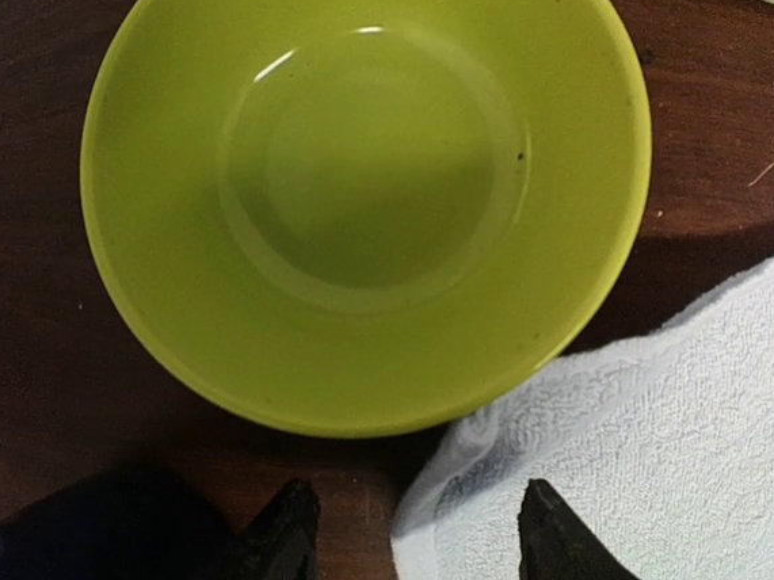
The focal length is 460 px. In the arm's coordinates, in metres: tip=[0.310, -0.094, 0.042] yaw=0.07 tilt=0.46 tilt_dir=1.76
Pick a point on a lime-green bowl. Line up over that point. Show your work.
Lime-green bowl: at (365, 163)
Where the gripper would land: (422, 452)
Offset right in the image ≈ -0.015 m
Offset up in the image ≈ 0.081 m
Image right, in the arm's axes = (cos(yaw), sin(yaw)) = (cos(0.07), sin(0.07)) = (0.998, 0.070)
Image up, in the arm's axes = (-sin(yaw), cos(yaw)) = (-0.070, 0.998)
Move = offset right × image right + offset up × image up = -0.015 × (0.998, 0.070) + 0.081 × (-0.070, 0.998) = (-0.021, 0.080) m
New position = tip + move = (0.310, -0.094) + (-0.021, 0.080) = (0.289, -0.014) m
Distance to move = √((-0.021)² + 0.080²) = 0.083 m
Lined up to begin with (within 0.02 m)? 0.083 ≥ 0.02, so no
